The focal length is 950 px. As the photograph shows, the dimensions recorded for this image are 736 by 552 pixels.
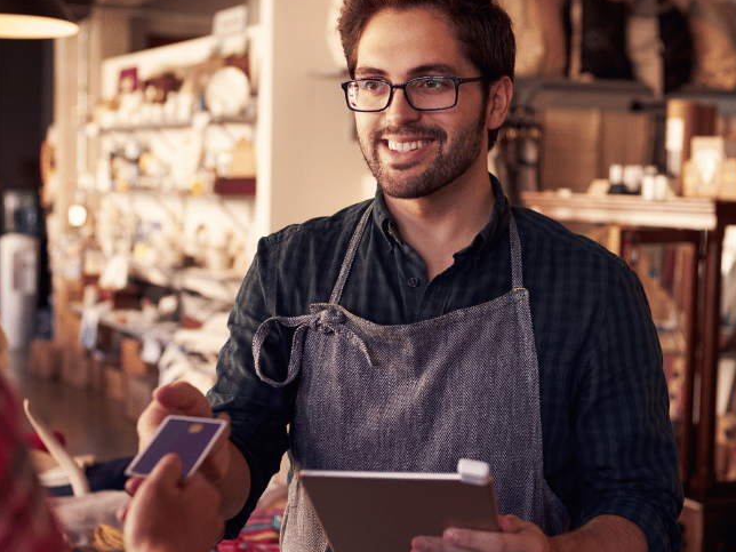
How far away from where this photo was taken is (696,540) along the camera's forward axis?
3.54 meters

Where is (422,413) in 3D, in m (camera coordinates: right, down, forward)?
(0.09, 0.23, 1.62)

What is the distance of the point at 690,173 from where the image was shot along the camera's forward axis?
12.3 ft

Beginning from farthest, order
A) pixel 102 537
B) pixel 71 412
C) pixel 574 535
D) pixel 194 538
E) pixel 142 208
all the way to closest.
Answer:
pixel 142 208, pixel 71 412, pixel 102 537, pixel 574 535, pixel 194 538

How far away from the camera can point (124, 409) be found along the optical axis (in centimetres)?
690

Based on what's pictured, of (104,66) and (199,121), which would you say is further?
(104,66)

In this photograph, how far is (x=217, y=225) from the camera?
674cm

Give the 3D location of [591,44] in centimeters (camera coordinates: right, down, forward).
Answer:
(120, -125, 515)

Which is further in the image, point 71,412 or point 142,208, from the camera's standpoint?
point 142,208

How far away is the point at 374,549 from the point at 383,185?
654 mm

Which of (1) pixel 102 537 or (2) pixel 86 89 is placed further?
(2) pixel 86 89

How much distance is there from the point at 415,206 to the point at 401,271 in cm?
12

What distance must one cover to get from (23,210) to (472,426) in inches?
369

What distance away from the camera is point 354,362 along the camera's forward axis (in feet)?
5.49

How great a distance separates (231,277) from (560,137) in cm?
225

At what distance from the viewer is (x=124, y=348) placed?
6.95 meters

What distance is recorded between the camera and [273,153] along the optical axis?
5.15m

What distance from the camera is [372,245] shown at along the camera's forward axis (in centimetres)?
178

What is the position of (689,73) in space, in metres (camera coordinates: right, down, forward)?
(1.83, -1.15, 5.44)

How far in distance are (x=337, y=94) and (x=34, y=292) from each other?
5191mm

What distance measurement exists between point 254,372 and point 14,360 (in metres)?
7.71

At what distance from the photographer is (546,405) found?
162 centimetres

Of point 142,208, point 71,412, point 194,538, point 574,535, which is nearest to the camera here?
point 194,538
